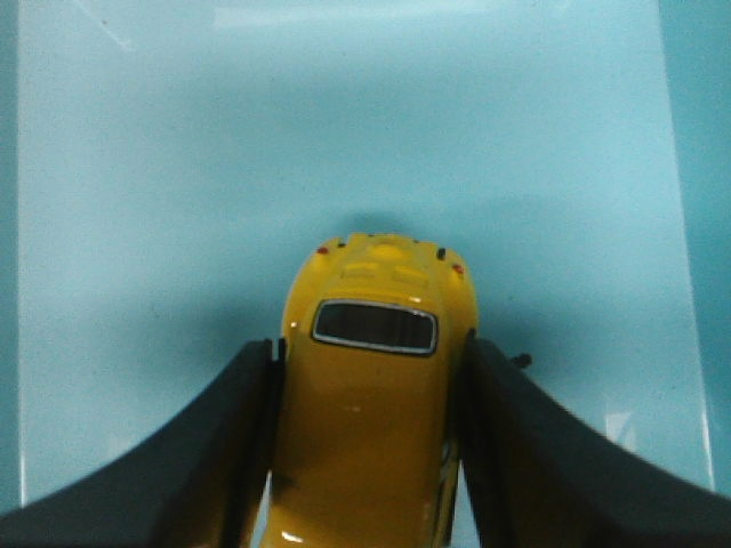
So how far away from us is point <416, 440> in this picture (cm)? around 10.7 cm
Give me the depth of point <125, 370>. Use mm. around 186 mm
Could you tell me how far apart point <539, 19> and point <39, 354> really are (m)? around 0.203 m
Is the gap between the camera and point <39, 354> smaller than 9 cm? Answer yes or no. no
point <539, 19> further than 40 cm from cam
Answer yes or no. no
